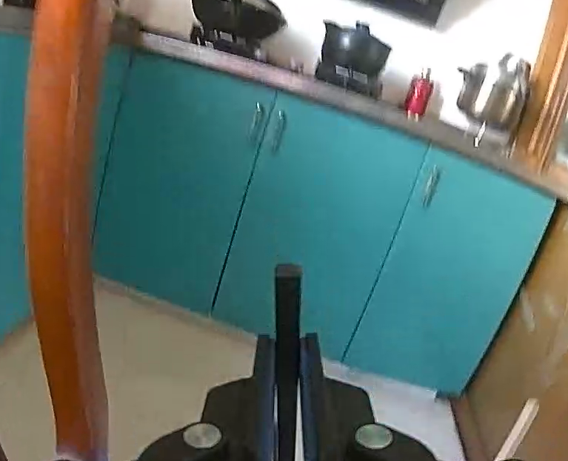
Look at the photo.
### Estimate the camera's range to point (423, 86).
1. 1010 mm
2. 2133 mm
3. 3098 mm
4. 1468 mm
4.

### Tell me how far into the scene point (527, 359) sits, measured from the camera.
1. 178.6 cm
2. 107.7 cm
2.

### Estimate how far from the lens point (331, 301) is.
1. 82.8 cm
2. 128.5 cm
2.

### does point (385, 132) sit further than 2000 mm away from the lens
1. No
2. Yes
1.

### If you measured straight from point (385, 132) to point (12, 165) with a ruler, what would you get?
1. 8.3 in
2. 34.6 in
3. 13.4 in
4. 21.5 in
2.

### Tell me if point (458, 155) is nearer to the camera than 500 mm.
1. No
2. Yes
1.

